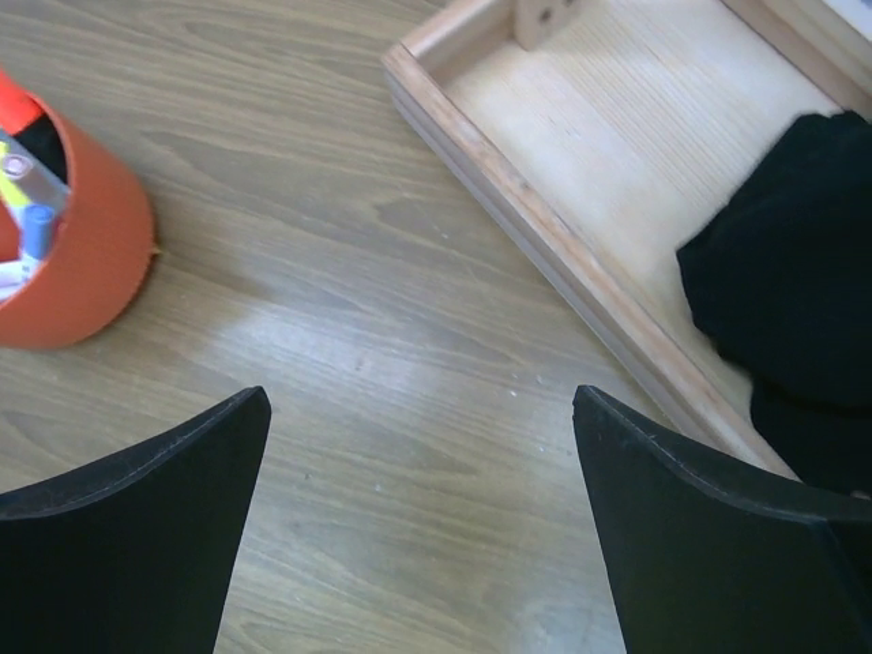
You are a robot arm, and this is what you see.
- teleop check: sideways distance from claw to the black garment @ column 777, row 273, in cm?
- 17.4 centimeters right.
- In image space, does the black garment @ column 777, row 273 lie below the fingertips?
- No.
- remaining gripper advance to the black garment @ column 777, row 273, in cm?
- About 10.8 centimeters.
